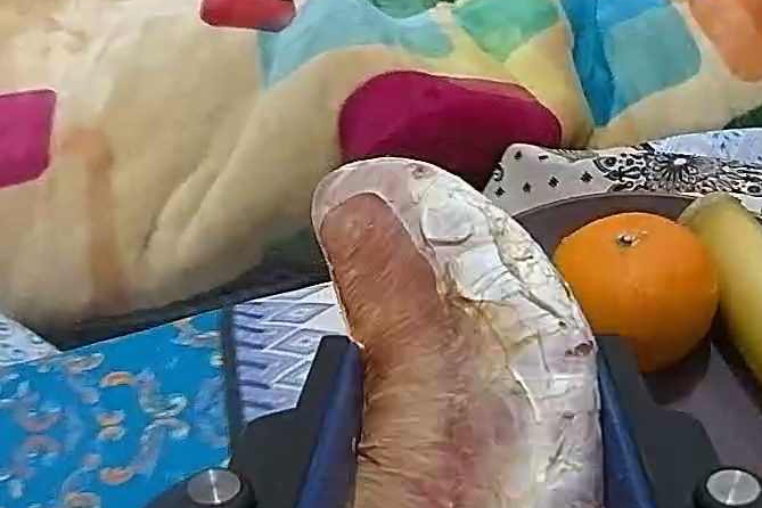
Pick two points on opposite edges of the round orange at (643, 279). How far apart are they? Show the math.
Real span ~ 5.7 cm
Endpoints: (607, 217), (686, 352)
Span in the image = sqrt((686 - 607)**2 + (352 - 217)**2) = 156 px
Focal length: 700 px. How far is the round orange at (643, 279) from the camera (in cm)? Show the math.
Depth = focal length * real span / span in the image = 700 * 5.7 / 156 = 25.6 cm
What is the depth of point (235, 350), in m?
0.271
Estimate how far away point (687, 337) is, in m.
0.236
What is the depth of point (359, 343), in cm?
11.9
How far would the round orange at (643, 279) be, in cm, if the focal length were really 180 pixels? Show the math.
Depth = focal length * real span / span in the image = 180 * 5.7 / 156 = 6.6 cm
